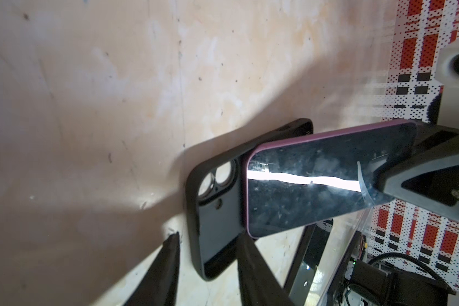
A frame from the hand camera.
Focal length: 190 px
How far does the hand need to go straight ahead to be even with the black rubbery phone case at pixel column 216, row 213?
Around 26 mm to go.
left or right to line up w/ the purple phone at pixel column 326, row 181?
Easy: right.
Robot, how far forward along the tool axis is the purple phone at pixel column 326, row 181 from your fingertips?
It's 52 mm.
